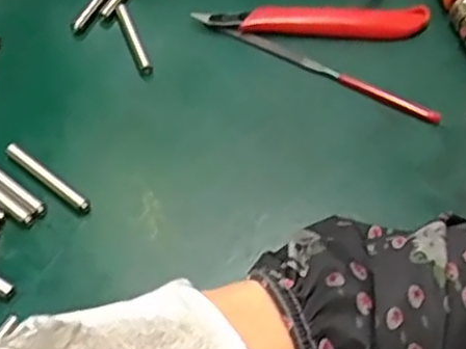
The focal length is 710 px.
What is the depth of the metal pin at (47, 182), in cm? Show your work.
Opposite edges: (7, 146), (89, 211)
Actual size ≈ 5.5 cm
Size in pixels = √((89 − 7)² + (211 − 146)²) = 105 px
Depth = focal length × actual size / size in pixels = 710 × 5.5 / 105 = 37.2 cm
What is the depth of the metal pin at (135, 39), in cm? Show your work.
Opposite edges: (118, 4), (148, 75)
Actual size ≈ 4.8 cm
Size in pixels = √((148 − 118)² + (75 − 4)²) = 77 px
Depth = focal length × actual size / size in pixels = 710 × 4.8 / 77 = 44.3 cm
